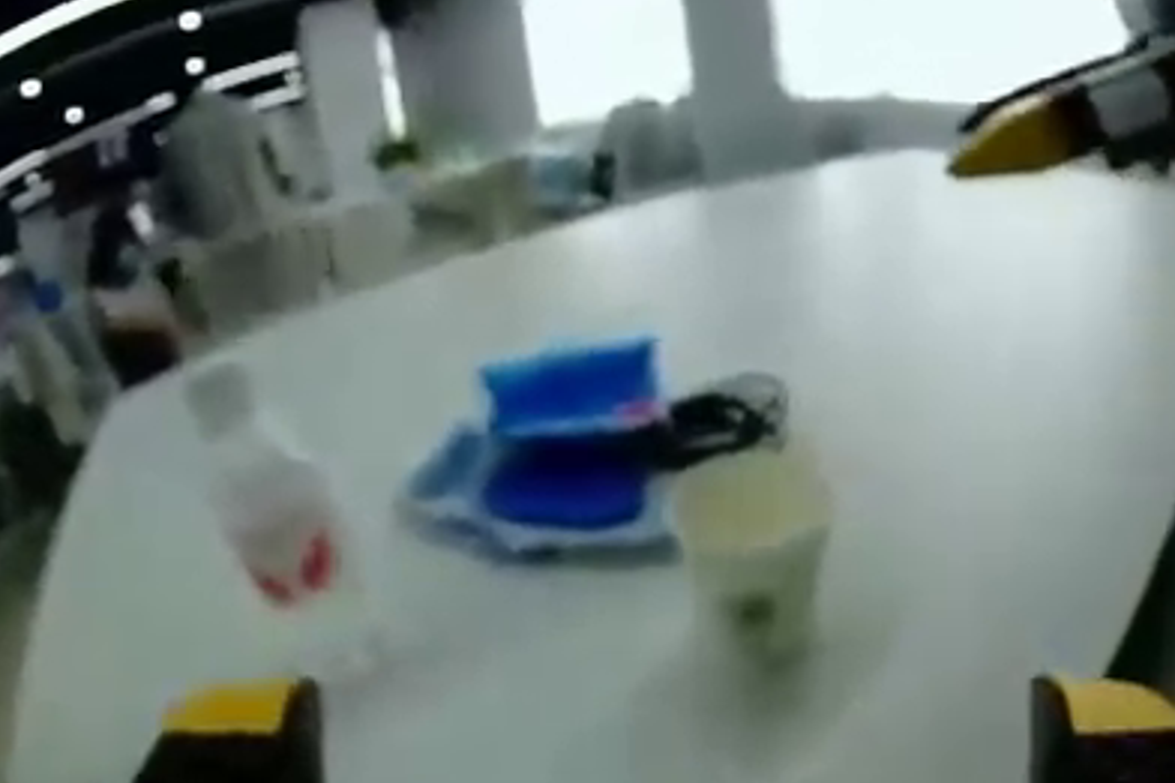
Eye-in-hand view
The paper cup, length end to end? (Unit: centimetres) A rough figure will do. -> 10 cm.
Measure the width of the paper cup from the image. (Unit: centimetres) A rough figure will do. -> 5 cm.
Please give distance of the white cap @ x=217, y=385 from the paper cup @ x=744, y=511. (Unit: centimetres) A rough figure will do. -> 24 cm.
